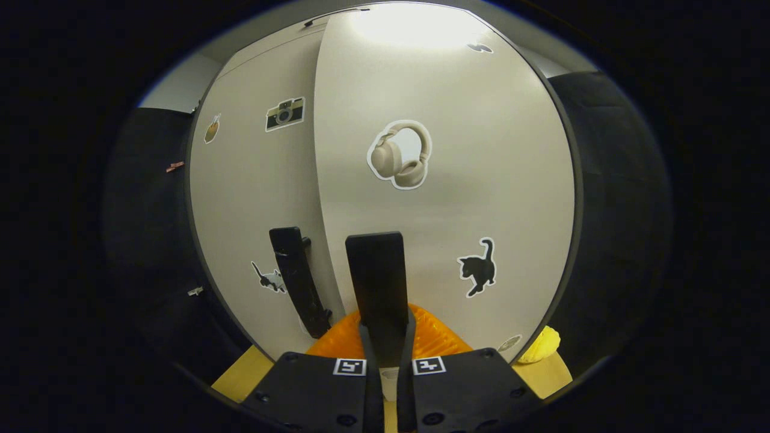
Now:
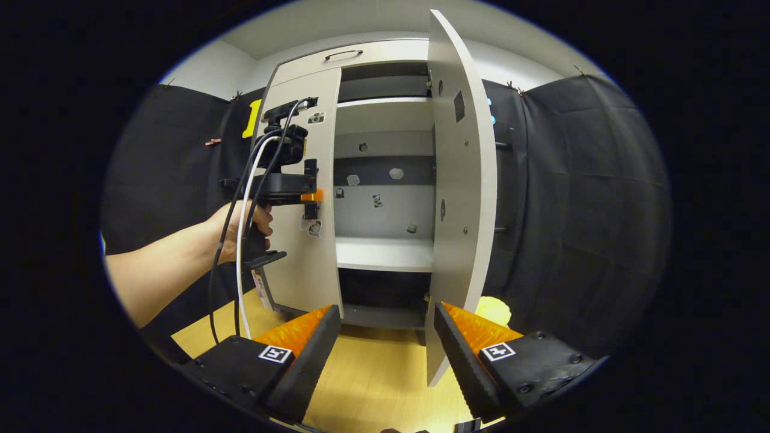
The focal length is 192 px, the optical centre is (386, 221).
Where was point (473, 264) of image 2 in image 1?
moved
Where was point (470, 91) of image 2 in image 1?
moved
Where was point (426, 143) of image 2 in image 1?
hidden
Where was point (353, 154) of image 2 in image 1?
hidden
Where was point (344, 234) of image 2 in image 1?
hidden
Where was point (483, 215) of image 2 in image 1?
moved
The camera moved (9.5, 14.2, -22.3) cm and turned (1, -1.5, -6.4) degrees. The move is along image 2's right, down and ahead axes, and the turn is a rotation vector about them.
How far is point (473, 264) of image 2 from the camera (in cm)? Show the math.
In image 1: it moved, so can't triangulate
Estimated depth ~ 14.4 cm
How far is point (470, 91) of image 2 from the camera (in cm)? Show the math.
In image 1: it moved, so can't triangulate
Estimated depth ~ 11.9 cm
